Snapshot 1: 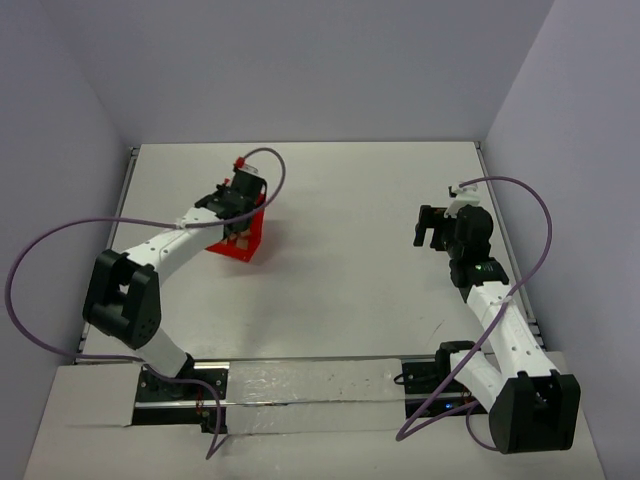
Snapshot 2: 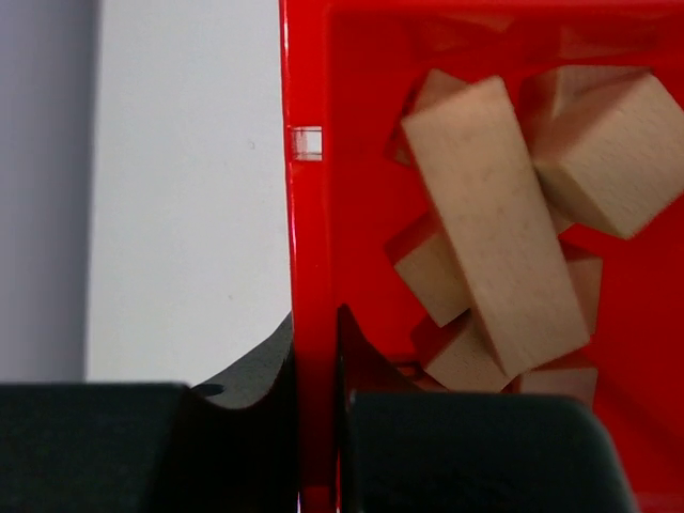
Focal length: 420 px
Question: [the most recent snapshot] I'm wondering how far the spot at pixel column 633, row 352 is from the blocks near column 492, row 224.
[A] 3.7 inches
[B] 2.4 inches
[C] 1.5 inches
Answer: [A] 3.7 inches

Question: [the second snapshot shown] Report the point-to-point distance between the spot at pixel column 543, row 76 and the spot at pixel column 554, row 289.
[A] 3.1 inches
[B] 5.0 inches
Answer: [A] 3.1 inches

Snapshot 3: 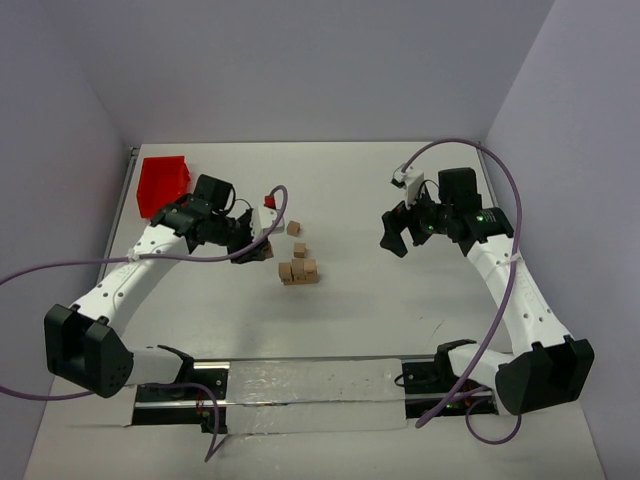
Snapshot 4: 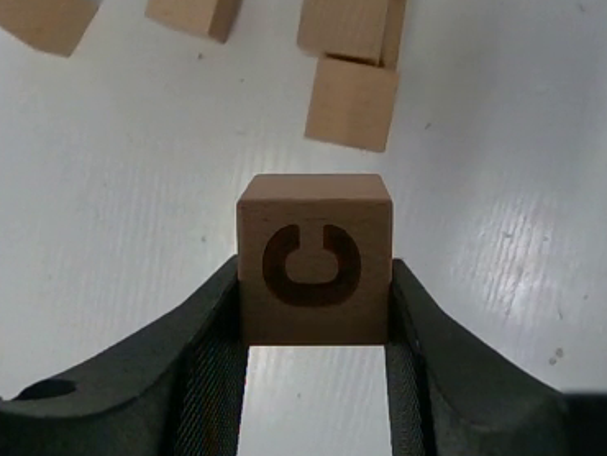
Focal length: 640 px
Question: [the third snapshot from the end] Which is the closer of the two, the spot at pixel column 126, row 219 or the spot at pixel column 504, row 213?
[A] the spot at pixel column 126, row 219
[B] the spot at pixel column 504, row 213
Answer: [B] the spot at pixel column 504, row 213

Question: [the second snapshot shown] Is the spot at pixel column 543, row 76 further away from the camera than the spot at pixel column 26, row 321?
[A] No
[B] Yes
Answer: [A] No

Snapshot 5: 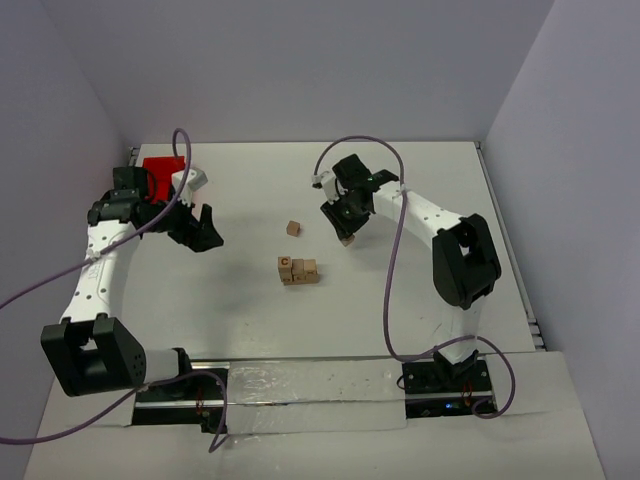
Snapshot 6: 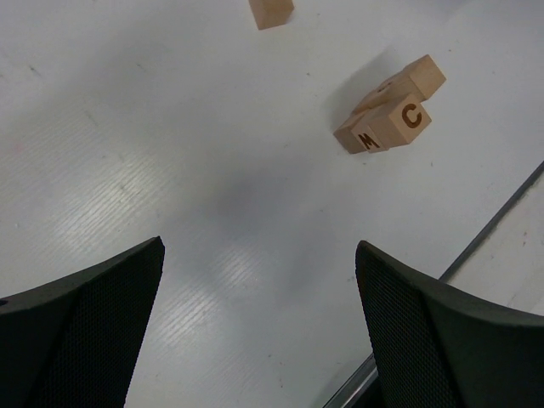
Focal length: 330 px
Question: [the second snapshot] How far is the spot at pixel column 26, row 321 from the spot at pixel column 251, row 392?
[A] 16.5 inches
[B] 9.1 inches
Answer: [A] 16.5 inches

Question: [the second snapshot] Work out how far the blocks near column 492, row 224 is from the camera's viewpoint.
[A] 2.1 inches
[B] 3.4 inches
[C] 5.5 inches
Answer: [C] 5.5 inches

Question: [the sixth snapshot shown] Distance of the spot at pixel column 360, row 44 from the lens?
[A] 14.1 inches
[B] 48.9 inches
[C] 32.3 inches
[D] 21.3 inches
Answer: [A] 14.1 inches

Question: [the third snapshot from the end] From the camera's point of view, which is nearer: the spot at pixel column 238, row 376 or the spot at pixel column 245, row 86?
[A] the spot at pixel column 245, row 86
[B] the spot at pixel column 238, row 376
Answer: [B] the spot at pixel column 238, row 376

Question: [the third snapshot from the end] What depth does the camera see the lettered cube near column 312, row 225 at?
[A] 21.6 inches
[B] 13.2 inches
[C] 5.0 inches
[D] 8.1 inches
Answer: [C] 5.0 inches

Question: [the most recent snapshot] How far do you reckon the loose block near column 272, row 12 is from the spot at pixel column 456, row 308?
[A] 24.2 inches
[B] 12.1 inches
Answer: [B] 12.1 inches

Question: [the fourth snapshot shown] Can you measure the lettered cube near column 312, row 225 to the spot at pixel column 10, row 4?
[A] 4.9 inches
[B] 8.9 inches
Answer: [B] 8.9 inches

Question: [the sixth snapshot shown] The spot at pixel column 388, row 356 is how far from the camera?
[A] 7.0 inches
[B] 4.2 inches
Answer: [B] 4.2 inches

